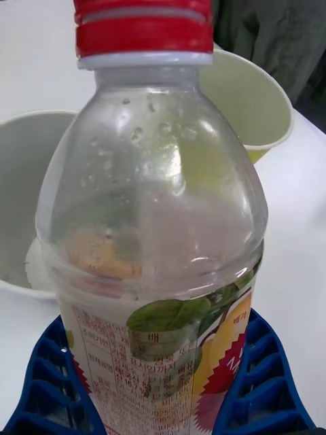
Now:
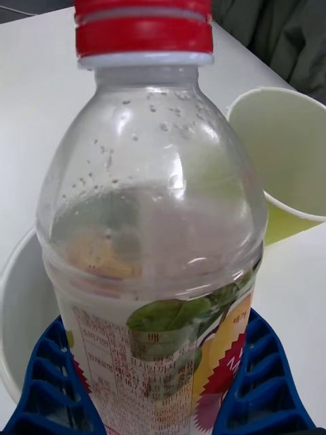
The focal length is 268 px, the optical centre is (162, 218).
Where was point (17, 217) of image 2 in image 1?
out of view
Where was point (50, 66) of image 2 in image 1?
[23, 45]
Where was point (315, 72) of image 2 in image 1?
[270, 55]
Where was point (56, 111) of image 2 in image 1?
[27, 84]
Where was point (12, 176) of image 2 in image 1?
out of view
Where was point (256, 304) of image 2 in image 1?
hidden
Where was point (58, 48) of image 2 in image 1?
[32, 30]
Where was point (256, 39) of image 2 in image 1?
[219, 29]
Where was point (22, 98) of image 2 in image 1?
out of view
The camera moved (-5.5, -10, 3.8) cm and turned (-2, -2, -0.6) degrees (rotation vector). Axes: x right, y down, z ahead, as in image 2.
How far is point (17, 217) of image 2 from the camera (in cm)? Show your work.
Match in image 1: out of view, so can't triangulate
Depth ≈ 44.4 cm
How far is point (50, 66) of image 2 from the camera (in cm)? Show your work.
Match in image 1: (23, 45)
Lens distortion: small
Corrected for the turn = (23, 45) rotated by (2, 2, 0.6) degrees = (33, 33)
Parallax in y = 33 − 66 = -33 px
Pixels from centre = 33 − 218 = -185 px
Depth = (focal length × move down − pixels from centre × move ahead) ÷ parallax = (268 × (-10) − (-185) × 3.8) ÷ (-33) = (-2680 − (-703)) ÷ (-33) = -1977 ÷ (-33) = 59.9 cm
